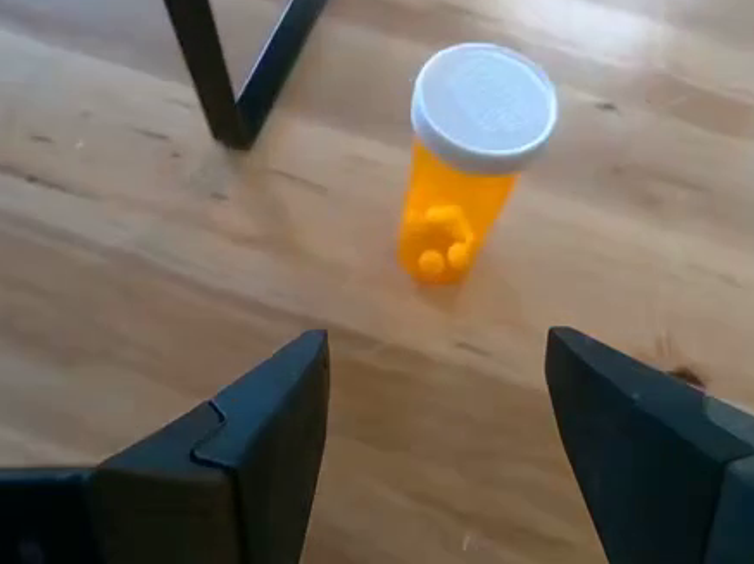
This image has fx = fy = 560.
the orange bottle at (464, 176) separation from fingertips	3.4 centimeters
